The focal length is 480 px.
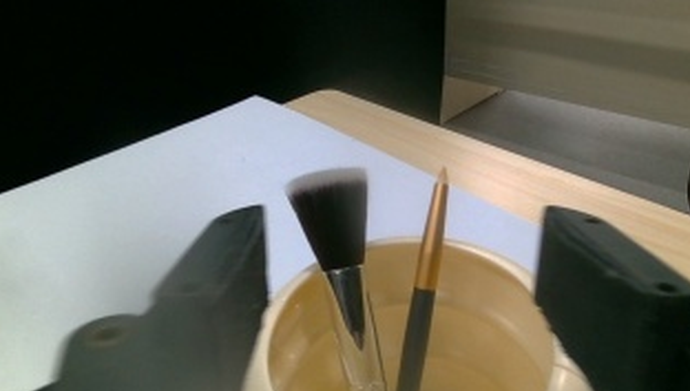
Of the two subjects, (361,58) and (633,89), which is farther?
(633,89)

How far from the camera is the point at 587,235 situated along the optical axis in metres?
0.083

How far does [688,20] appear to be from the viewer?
110.2 cm

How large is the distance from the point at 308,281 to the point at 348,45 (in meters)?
0.932

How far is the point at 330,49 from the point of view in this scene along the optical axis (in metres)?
0.990

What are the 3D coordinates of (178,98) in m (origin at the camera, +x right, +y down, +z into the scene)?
(-0.269, -0.157, 0.789)

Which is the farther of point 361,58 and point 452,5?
point 452,5

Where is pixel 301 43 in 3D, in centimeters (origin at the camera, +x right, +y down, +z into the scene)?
(-8.2, -29.3, 93.4)

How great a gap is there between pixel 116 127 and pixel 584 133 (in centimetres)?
149.1

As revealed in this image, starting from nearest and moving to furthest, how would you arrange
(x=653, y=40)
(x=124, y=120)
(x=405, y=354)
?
(x=405, y=354) → (x=124, y=120) → (x=653, y=40)

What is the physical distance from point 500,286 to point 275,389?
0.251 feet

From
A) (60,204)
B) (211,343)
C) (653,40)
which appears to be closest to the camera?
(211,343)

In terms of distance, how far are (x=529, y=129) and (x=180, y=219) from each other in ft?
5.228

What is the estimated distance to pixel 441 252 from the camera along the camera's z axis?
6.15 inches

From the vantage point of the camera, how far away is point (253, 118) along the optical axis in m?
0.528

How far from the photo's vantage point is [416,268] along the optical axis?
0.167 meters

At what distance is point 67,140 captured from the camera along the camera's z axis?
693 millimetres

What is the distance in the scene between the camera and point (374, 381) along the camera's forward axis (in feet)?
0.483

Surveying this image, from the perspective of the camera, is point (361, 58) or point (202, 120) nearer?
point (202, 120)

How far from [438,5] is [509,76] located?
1.439ft

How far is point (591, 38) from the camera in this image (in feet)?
4.205

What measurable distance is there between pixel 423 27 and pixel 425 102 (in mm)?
206

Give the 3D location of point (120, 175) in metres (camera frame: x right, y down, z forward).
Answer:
(-0.209, -0.018, 0.455)
